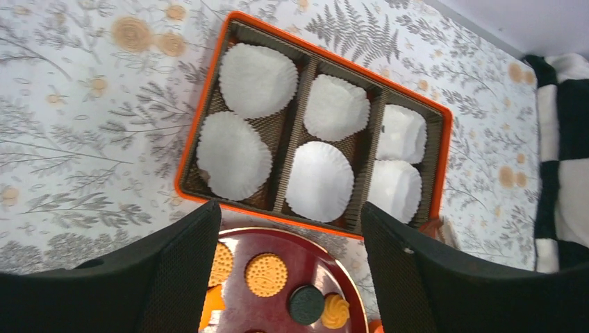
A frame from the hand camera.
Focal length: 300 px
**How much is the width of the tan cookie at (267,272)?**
49 mm

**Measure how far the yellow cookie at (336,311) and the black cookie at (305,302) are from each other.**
45 mm

